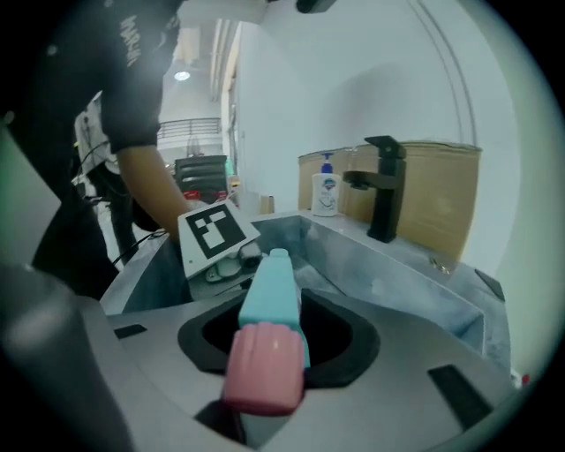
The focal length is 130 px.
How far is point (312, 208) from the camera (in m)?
0.37
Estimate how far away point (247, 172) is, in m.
1.54
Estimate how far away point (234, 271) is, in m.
0.14
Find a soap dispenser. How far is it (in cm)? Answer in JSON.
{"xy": [324, 194], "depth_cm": 33.9}
